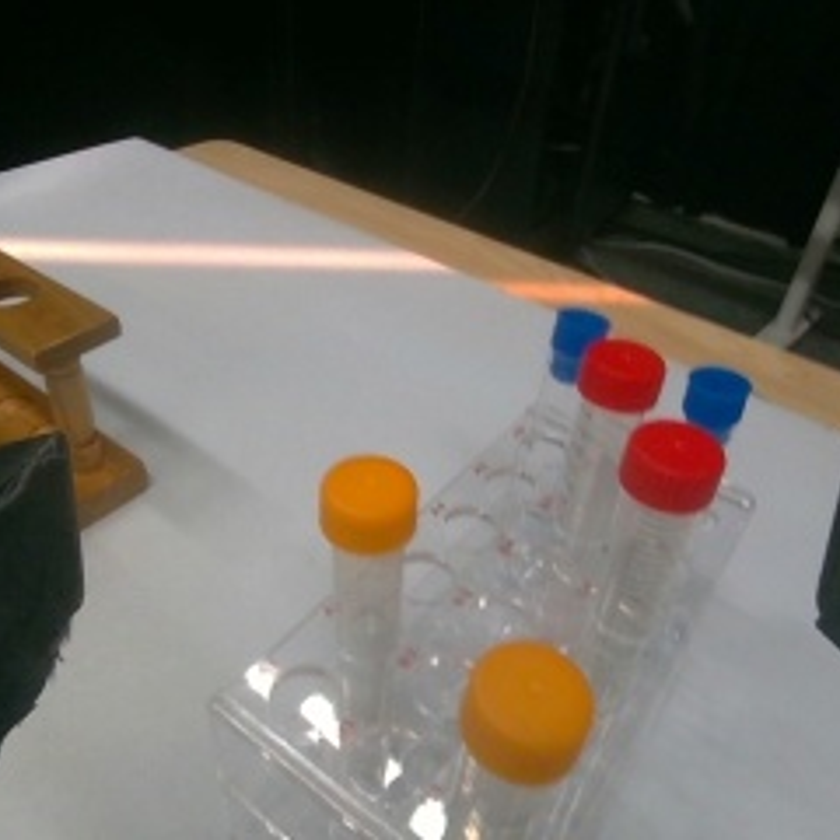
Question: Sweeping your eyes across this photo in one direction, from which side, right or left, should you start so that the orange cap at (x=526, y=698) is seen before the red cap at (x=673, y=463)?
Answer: left

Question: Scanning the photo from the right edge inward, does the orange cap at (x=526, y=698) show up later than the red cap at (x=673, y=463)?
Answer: yes

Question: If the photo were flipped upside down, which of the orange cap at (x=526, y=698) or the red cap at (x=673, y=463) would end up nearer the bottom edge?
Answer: the red cap

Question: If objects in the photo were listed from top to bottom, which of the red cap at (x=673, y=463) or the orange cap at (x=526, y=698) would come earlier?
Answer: the red cap

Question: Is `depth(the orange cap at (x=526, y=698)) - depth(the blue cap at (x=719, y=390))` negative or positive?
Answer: negative

